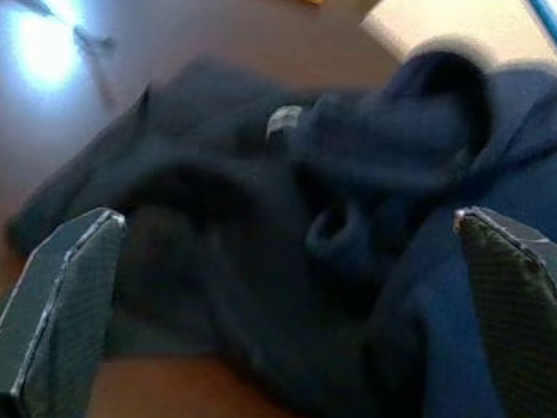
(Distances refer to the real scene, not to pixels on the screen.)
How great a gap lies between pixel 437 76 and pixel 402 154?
3.4 centimetres

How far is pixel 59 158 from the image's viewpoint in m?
0.327

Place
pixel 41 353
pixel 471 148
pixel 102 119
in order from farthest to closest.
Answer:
pixel 102 119 → pixel 471 148 → pixel 41 353

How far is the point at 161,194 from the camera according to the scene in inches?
9.95

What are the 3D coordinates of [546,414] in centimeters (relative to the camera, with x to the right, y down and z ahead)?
(3.7, 2.8, 8.4)

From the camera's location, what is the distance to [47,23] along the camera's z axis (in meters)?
0.409

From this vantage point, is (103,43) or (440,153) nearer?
(440,153)

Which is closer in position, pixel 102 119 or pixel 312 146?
pixel 312 146

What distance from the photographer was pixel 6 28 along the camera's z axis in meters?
0.390

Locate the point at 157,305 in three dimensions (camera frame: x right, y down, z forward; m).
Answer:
(-0.054, 0.043, 0.257)

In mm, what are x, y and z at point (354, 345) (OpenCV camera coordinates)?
(31, 56, 248)

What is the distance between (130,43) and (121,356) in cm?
26.1

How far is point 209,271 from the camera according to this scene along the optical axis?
0.257 metres

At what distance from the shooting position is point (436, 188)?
224 mm

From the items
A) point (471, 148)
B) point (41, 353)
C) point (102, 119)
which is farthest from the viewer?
point (102, 119)

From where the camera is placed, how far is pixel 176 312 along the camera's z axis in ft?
0.846

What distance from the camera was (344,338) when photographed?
0.818ft

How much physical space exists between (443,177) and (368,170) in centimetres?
2.9

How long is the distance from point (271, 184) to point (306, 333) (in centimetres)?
6.6

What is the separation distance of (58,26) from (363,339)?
0.326 metres

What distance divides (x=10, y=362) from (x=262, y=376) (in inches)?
7.84

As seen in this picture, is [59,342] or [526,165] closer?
[59,342]

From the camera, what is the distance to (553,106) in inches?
8.85
